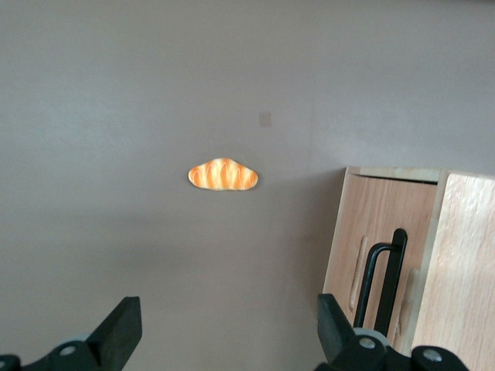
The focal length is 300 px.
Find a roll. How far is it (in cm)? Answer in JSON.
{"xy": [223, 175], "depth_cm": 57.9}
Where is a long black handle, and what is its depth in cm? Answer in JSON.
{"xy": [389, 274], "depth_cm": 36.7}
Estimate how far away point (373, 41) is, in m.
0.591
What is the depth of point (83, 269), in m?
0.628
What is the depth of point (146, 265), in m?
0.626
